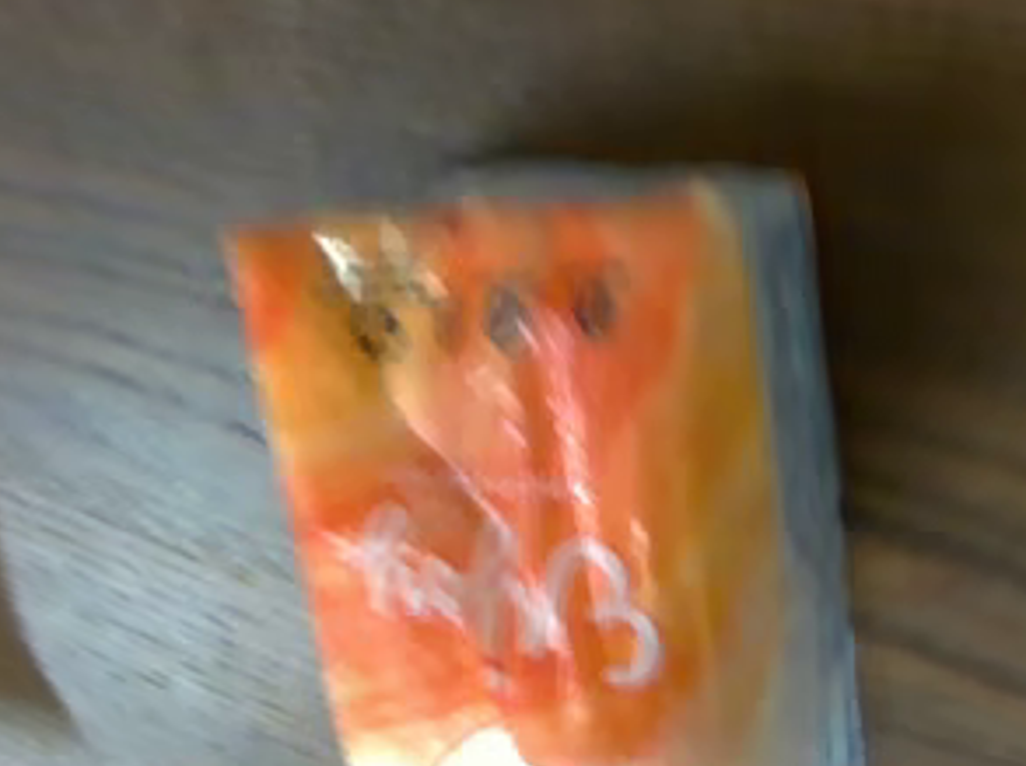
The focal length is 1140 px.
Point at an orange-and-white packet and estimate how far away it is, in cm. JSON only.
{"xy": [534, 348], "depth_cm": 8.8}
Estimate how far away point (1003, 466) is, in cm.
10.6
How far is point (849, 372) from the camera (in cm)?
10.9
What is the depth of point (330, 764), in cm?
15.7
